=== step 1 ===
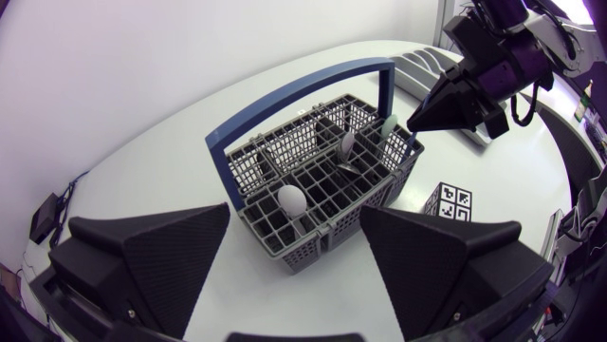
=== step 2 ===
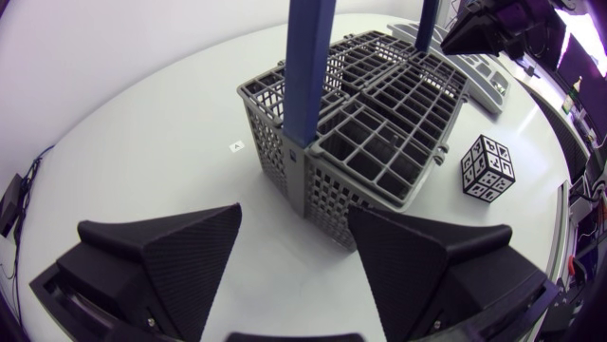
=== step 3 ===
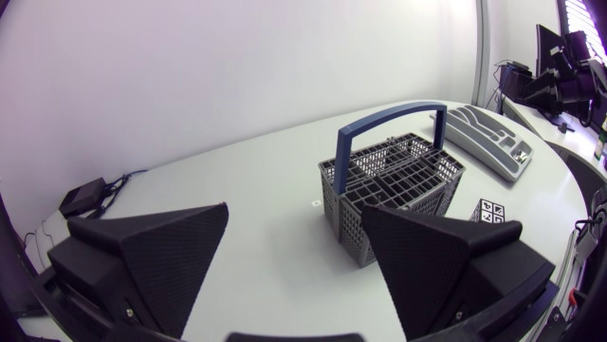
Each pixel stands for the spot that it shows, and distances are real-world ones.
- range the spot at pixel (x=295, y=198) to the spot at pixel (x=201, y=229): 39.1 cm
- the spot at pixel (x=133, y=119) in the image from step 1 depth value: 51.3 cm
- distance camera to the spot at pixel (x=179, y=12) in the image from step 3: 46.0 cm
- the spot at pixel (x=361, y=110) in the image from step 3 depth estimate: 80.8 cm
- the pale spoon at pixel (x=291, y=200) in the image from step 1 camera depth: 18.7 cm
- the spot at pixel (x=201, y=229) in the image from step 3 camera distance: 7.3 cm
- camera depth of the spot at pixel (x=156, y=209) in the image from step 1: 36.1 cm
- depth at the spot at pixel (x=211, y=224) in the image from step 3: 8.0 cm
